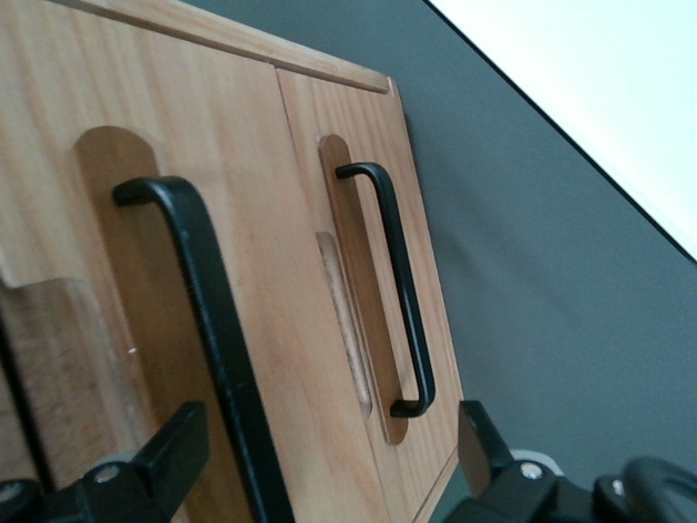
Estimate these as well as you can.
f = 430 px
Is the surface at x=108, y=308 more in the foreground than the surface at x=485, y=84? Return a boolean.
True
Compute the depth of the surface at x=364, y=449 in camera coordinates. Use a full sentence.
The depth of the surface at x=364, y=449 is 25.2 centimeters.
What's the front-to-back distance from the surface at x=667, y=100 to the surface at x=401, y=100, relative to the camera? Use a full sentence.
The difference in camera distance, the surface at x=401, y=100 minus the surface at x=667, y=100, is 10.2 centimeters.
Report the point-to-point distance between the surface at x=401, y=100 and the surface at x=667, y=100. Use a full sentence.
The segment joining the surface at x=401, y=100 and the surface at x=667, y=100 has a length of 19.5 centimeters.
